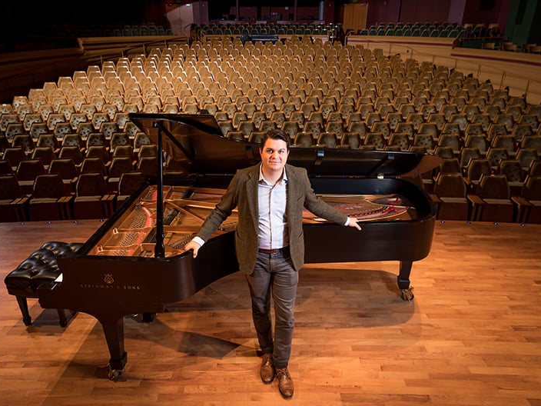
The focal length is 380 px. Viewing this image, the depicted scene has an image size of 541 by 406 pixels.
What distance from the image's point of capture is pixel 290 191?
163cm

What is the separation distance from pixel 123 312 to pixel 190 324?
677 mm

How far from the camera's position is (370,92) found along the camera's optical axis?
679 centimetres

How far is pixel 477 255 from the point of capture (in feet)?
10.1

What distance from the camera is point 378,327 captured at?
7.60ft

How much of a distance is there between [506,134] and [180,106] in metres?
4.66

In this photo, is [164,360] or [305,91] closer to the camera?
[164,360]

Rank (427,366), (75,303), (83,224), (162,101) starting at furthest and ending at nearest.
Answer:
(162,101) → (83,224) → (427,366) → (75,303)

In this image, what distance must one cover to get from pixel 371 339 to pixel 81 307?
155cm

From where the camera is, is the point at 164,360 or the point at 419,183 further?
the point at 419,183

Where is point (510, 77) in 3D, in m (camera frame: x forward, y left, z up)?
(7.99, -4.99, 2.61)

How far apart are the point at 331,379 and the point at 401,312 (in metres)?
0.74

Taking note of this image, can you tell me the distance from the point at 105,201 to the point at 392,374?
282 centimetres

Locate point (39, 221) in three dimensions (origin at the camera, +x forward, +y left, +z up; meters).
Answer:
(3.58, 2.15, -0.18)

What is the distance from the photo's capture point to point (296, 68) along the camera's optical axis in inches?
349

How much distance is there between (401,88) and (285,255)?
629 centimetres

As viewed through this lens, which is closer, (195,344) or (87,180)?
(195,344)

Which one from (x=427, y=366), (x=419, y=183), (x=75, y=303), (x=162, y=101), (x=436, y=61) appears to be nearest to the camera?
(x=75, y=303)

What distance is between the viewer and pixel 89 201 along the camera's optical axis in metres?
3.56

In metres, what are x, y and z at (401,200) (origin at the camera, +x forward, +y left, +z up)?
(2.64, -0.90, 0.02)

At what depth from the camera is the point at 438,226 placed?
3552mm

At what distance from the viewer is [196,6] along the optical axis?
56.9 ft

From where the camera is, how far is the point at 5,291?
2608 millimetres
